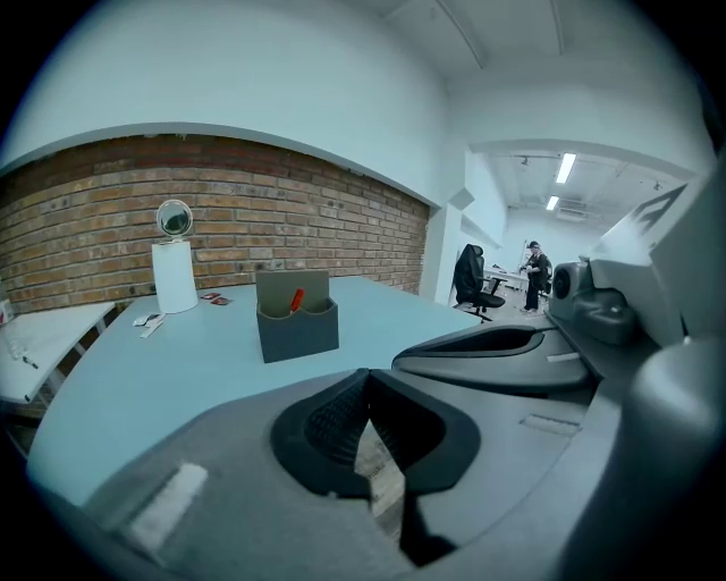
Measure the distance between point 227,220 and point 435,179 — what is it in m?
1.527

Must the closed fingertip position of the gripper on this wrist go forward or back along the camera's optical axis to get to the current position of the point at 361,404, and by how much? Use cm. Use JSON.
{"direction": "back", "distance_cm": 1.8}

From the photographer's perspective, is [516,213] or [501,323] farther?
[516,213]

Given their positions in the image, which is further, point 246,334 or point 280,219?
point 280,219

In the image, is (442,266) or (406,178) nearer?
(406,178)

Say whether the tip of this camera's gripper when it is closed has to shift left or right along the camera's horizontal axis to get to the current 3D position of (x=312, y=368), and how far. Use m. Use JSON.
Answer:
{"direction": "left", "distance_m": 0.102}

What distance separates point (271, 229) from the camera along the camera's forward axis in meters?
0.716

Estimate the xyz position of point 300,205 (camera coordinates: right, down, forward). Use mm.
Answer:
(-316, -409, 772)

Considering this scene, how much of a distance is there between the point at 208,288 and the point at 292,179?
0.628 m

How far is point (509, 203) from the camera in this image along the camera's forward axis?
424.9 centimetres

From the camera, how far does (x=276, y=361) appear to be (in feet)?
0.937

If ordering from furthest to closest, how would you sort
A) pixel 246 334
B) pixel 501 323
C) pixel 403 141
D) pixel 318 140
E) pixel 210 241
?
1. pixel 403 141
2. pixel 318 140
3. pixel 210 241
4. pixel 246 334
5. pixel 501 323

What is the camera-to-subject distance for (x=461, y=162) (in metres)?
1.202

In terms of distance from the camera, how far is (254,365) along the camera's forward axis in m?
0.266

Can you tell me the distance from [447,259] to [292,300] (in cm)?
163.9

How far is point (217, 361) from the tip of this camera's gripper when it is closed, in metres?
0.330

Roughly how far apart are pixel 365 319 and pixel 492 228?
13.541ft

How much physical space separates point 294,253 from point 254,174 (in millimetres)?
416

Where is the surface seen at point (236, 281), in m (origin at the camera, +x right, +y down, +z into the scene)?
(-0.572, -0.028, 0.666)

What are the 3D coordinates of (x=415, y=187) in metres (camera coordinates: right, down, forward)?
(0.382, -0.743, 1.129)

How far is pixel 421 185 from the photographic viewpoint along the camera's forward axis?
117.0 cm

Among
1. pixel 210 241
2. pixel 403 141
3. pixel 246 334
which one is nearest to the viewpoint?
pixel 246 334

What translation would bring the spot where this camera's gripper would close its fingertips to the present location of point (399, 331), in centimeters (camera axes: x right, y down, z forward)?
(9.2, 6.8, 35.0)

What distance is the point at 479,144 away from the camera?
3.752ft

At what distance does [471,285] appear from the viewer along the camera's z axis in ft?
6.780

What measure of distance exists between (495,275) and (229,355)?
137.21 inches

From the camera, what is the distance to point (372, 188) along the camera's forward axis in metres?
1.032
